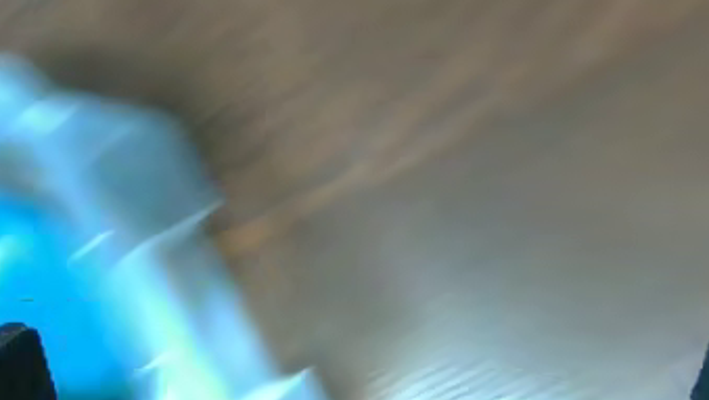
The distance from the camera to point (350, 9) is 14 inches.
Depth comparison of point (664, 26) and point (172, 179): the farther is point (172, 179).
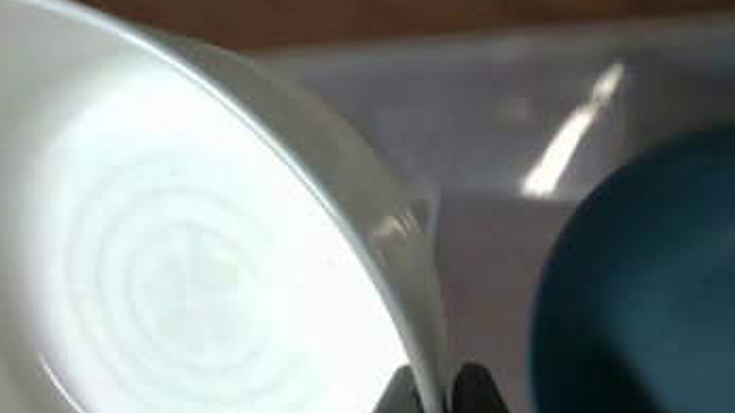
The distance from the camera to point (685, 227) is 10 inches.
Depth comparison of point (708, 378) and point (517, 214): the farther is point (517, 214).
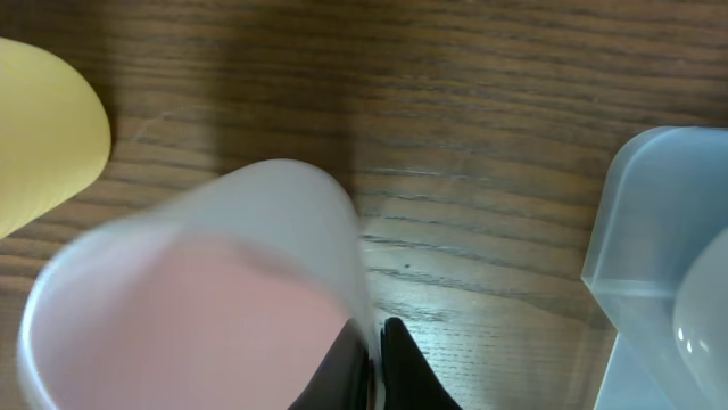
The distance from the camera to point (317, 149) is 6 inches.
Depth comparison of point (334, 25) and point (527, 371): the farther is point (527, 371).
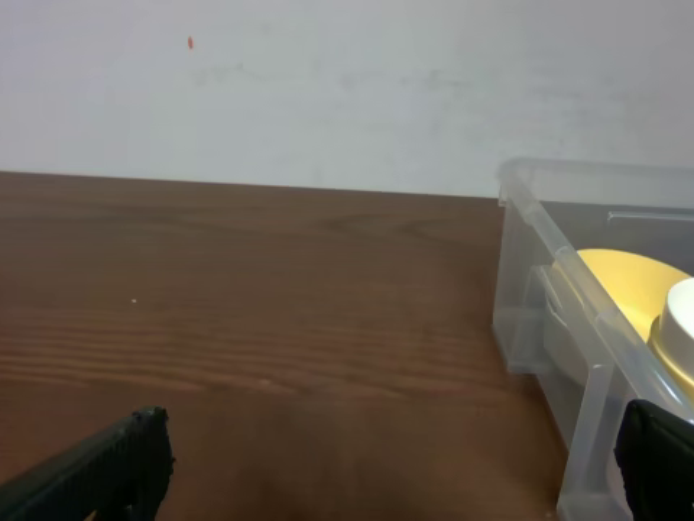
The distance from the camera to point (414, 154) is 23 inches.
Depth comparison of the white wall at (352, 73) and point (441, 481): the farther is the white wall at (352, 73).
